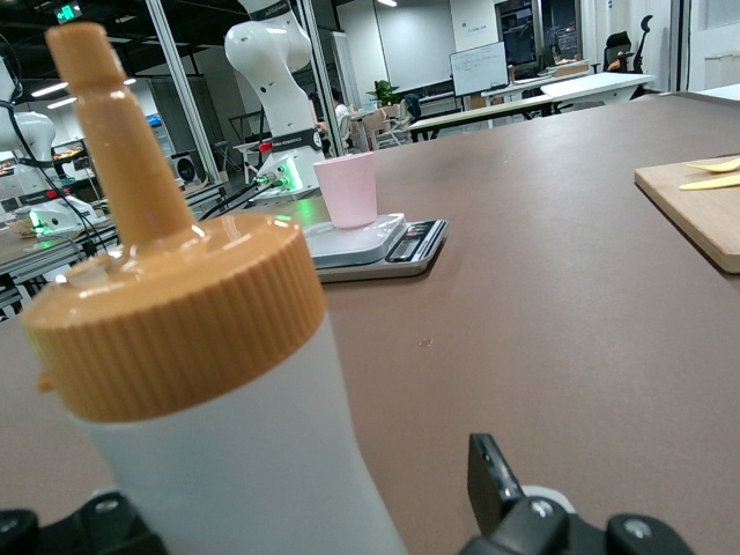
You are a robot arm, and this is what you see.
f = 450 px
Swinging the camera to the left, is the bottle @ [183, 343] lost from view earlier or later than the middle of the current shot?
Later.
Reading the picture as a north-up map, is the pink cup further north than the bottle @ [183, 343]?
Yes.
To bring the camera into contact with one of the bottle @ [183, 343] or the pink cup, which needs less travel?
The bottle.
